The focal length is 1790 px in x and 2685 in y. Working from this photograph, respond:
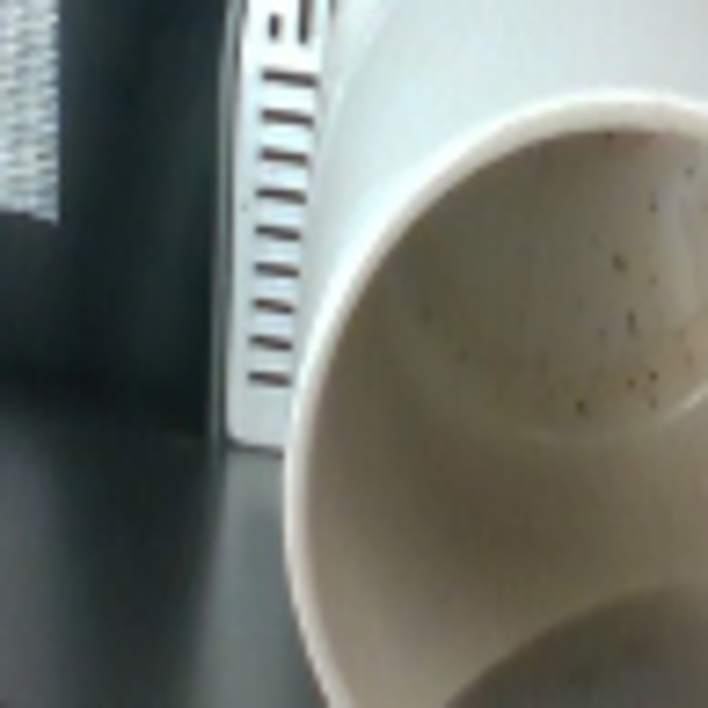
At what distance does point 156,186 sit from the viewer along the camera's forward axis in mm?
372

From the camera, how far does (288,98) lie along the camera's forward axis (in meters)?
0.339

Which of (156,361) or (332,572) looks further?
(156,361)

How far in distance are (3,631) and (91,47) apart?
3.30 inches

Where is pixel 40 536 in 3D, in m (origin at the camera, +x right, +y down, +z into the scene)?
(-0.060, 0.023, 0.346)

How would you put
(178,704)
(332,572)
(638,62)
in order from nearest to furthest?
(638,62) < (332,572) < (178,704)

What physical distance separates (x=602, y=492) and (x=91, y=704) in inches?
3.84

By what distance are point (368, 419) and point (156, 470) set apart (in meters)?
0.069

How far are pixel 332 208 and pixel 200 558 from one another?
0.086m

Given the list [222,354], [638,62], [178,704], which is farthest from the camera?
[222,354]

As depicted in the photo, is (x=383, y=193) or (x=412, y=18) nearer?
(x=383, y=193)

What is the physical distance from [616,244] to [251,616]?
0.083 metres

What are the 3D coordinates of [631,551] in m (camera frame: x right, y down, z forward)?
(0.050, 0.024, 0.326)

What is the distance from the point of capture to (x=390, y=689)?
28.6cm

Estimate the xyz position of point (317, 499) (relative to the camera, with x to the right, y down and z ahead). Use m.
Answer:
(-0.005, 0.015, 0.270)

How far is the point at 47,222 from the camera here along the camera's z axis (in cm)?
37.7

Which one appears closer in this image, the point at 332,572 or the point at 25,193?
the point at 332,572

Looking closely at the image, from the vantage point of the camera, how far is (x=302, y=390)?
0.844ft

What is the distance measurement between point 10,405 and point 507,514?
0.109 meters

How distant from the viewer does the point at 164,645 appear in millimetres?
329

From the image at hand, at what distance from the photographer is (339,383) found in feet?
0.920

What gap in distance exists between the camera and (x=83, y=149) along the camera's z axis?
0.371 meters

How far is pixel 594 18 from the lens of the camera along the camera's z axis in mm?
256
